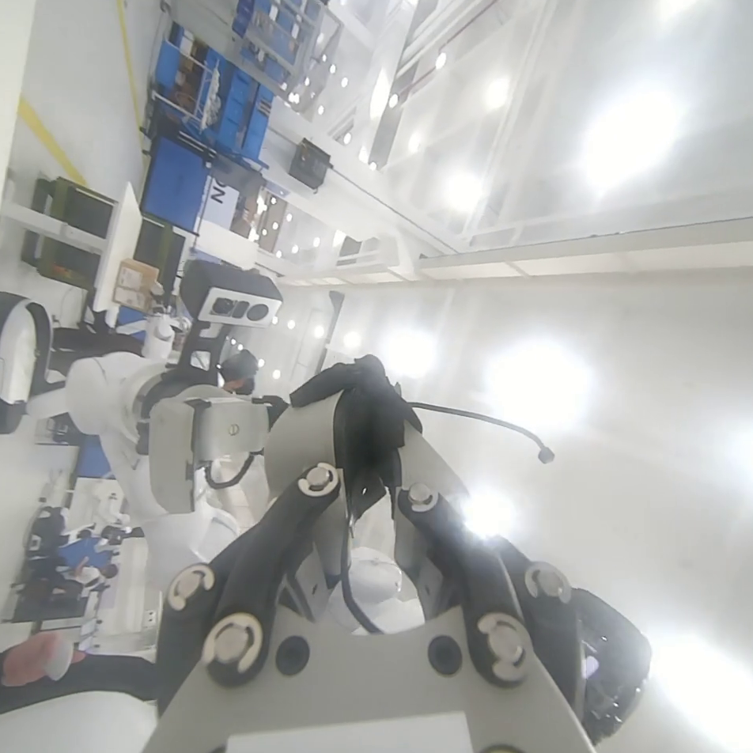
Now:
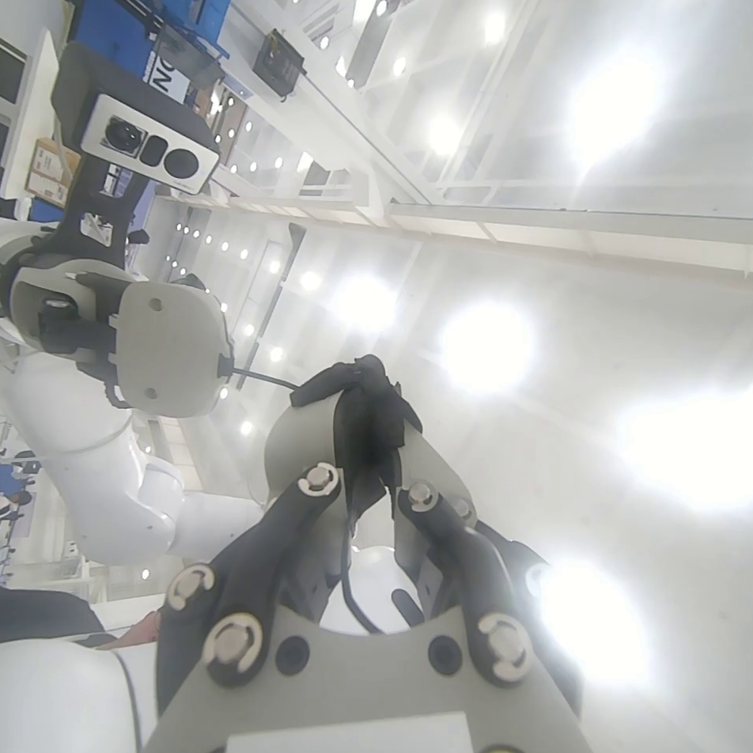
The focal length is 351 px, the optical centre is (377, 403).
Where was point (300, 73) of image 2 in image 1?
[328, 167]
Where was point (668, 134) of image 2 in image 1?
[694, 147]
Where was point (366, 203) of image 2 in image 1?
[397, 263]
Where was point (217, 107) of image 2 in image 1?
[262, 207]
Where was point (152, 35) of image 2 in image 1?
[208, 163]
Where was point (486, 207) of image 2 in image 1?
[514, 247]
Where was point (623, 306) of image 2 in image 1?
[682, 320]
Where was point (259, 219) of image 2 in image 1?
[302, 292]
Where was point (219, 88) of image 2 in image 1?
[263, 193]
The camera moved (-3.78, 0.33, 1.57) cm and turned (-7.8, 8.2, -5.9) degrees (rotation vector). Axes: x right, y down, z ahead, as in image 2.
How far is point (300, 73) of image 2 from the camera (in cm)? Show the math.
Match in image 1: (328, 167)
Lens distortion: small
With the camera's turn undone = (328, 167) rotated by (7.8, -8.2, 5.9) degrees = (298, 75)
Parallax in x = 298 - 300 = -2 px, too small to triangulate
Depth by eye: about 462.5 cm
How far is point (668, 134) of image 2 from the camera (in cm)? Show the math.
Match in image 1: (694, 147)
Lens distortion: small
With the camera's turn undone = (694, 147) rotated by (7.8, -8.2, 5.9) degrees = (664, 136)
Parallax in x = 664 - 668 = -4 px, too small to triangulate
Depth by eye: about 383.2 cm
